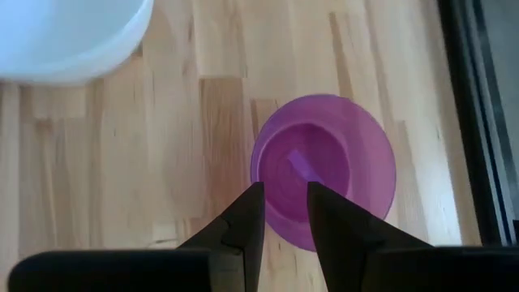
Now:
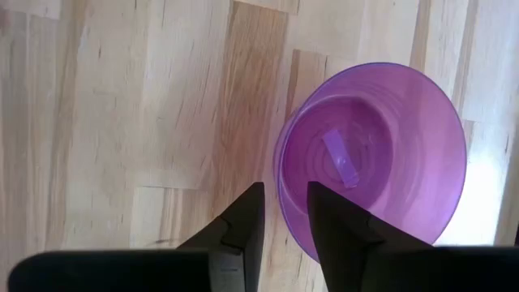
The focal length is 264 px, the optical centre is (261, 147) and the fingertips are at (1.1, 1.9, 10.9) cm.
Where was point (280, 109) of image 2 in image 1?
[250, 144]
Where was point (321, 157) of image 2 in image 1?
[289, 173]
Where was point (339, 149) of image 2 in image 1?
[302, 164]
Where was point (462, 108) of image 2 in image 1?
[392, 112]
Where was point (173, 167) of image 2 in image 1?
[179, 203]
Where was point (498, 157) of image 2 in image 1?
[434, 144]
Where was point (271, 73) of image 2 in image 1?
[237, 119]
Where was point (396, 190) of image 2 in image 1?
[356, 186]
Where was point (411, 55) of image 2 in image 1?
[339, 83]
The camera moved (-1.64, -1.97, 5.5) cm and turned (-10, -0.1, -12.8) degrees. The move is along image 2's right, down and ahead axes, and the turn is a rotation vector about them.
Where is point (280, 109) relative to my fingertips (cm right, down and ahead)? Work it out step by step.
In image 1: (250, 144)
Lens distortion: small
Without the rotation = (250, 144) rotated by (10, 0.1, 12.8) degrees = (256, 95)
Shift in x = 256 - 280 = -24 px
Pixels from centre = 256 - 261 = -5 px
Depth = (focal length * move right - pixels from centre * move ahead) / shift = (264 * (-1.64) - (-5) * 5.5) / (-24) = (-432.96 - (-27.5)) / (-24) = -405.46 / (-24) = 16.9 cm
Right of the camera = (x - centre x) * depth / focal length = (280 - 261) * 16.9 / 264 = 1.2 cm
Down from the camera = (y - centre y) * depth / focal length = (109 - 147) * 16.9 / 264 = -2.4 cm
From the fingertips = (right, down, depth) - fingertips = (1.2, -2.4, 16.9) - (1.1, 1.9, 10.9) = (0.1, -4.3, 6.0) cm
Between the fingers? no
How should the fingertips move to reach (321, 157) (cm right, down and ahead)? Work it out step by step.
In image 1: (289, 173)
Lens distortion: small
Without the rotation = (289, 173) rotated by (10, 0.1, 12.8) degrees = (288, 133)
Shift in x = 288 - 321 = -33 px
Pixels from centre = 288 - 261 = 27 px
Depth = (focal length * move right - pixels from centre * move ahead) / shift = (264 * (-1.64) - 27 * 5.5) / (-33) = (-432.96 - 148.5) / (-33) = -581.46 / (-33) = 17.6 cm
Right of the camera = (x - centre x) * depth / focal length = (321 - 261) * 17.6 / 264 = 4.0 cm
Down from the camera = (y - centre y) * depth / focal length = (157 - 147) * 17.6 / 264 = 0.7 cm
From the fingertips = (right, down, depth) - fingertips = (4.0, 0.7, 17.6) - (1.1, 1.9, 10.9) = (2.9, -1.2, 6.7) cm
Between the fingers? no
